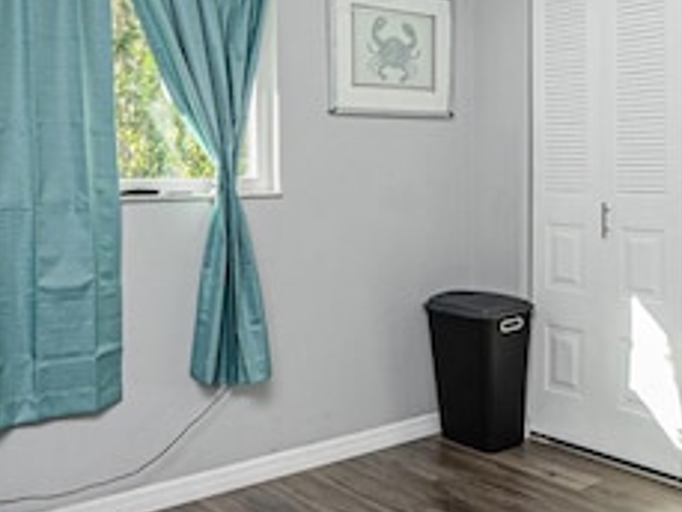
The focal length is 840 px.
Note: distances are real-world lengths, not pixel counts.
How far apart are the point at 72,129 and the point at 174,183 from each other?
1.50ft

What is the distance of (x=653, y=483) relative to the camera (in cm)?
322

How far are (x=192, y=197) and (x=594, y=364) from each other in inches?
70.0

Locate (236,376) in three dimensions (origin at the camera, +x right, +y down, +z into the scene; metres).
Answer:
(-0.37, 0.44, 3.26)

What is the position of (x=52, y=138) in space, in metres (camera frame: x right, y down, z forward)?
(-0.93, -0.40, 2.87)

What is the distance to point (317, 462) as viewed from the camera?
3565mm

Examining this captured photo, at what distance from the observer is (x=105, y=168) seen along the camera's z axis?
2978 mm

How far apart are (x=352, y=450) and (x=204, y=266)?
3.49 ft

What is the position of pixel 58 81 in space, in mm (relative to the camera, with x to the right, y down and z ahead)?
(-919, -584, 2870)

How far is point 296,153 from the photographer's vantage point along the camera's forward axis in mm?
3450

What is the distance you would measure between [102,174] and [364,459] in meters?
1.61

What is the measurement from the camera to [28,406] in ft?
9.47

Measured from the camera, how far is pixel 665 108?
312cm

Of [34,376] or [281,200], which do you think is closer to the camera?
[34,376]

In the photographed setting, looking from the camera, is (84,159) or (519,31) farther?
(519,31)

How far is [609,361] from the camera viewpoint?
3.43m

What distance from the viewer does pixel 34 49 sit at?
2825 mm

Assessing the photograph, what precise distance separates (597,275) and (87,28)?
7.15 ft

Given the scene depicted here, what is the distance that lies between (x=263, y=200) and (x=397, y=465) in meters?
1.22

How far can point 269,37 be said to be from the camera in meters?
3.35

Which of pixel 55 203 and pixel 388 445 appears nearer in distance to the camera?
pixel 55 203
